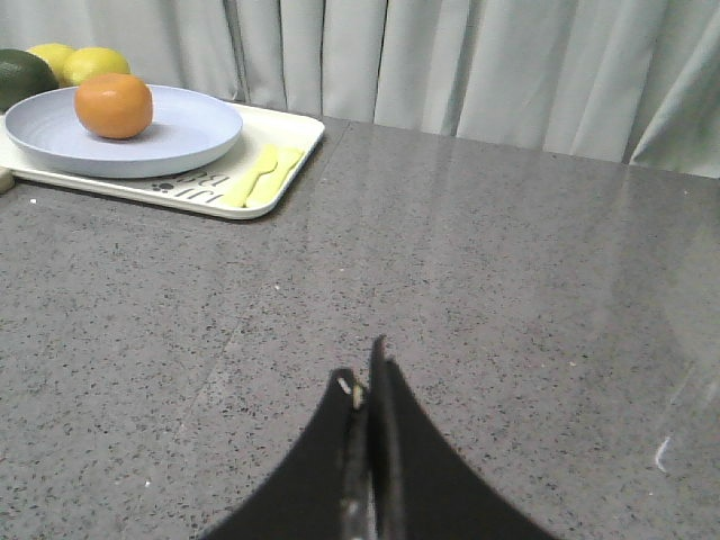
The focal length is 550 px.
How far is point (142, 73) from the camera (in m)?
0.772
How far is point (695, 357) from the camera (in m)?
0.399
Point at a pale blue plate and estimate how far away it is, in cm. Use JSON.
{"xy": [194, 128], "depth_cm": 64.0}
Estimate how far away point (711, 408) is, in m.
0.356
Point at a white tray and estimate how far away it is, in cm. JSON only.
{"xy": [196, 190], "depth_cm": 51.9}
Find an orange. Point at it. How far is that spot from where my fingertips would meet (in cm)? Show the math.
Where the fingertips would meet: pixel (370, 409), depth ≈ 11.7 cm
Orange: pixel (114, 101), depth ≈ 54.5 cm
Forward = object depth − fingertip depth = 54.5 − 11.7 = 42.8 cm
Right of the fingertips ≈ -23.9 cm
Down from the fingertips ≈ -18.3 cm
Total distance = √(forward² + right² + down²) = √(42.8² + (-23.9)² + (-18.3)²) = 52.3 cm
